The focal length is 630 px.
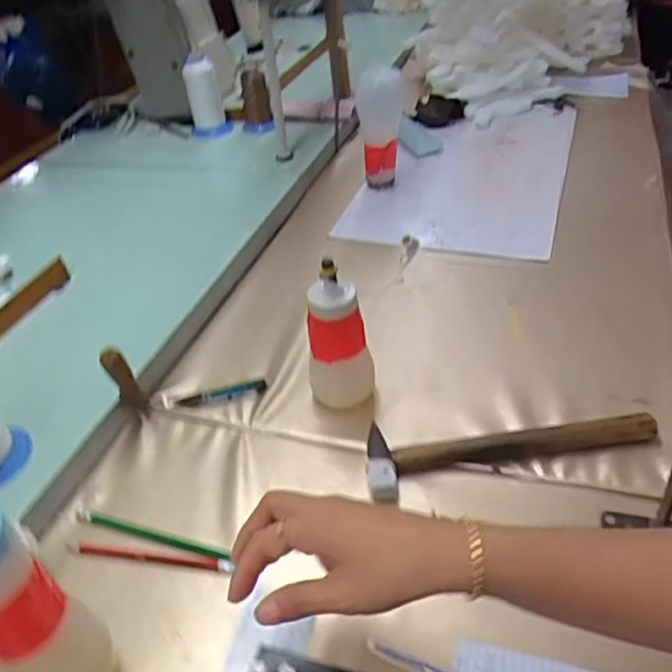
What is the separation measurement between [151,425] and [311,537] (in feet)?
1.06

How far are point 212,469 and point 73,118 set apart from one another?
3.327 ft

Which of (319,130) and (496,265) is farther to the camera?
(319,130)

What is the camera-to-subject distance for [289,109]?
3.834ft

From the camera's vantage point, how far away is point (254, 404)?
2.117 feet

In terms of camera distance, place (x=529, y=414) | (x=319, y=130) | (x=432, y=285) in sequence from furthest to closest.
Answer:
(x=319, y=130) → (x=432, y=285) → (x=529, y=414)

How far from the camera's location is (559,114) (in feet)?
3.85

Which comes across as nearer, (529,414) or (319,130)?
(529,414)

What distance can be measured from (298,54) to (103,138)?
1.733 feet

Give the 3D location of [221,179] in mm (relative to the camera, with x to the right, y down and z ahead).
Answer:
(-199, -272, 1099)

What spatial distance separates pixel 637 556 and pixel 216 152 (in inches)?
36.85

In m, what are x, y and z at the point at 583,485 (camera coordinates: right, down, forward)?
(0.208, 0.125, 0.533)

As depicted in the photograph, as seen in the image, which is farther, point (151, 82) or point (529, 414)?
point (151, 82)

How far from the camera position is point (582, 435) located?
55.3cm

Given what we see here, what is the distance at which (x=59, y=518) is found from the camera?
54.9 cm

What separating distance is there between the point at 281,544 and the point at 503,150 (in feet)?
3.03

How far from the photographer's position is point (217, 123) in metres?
1.17

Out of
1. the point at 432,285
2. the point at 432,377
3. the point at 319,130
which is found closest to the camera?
the point at 432,377

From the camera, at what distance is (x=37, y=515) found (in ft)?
1.80

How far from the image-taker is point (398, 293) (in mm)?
774

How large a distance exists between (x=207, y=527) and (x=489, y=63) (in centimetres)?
107.5

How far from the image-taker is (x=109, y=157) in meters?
1.15

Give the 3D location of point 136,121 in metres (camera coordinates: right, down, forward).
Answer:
(-0.401, -0.431, 1.275)
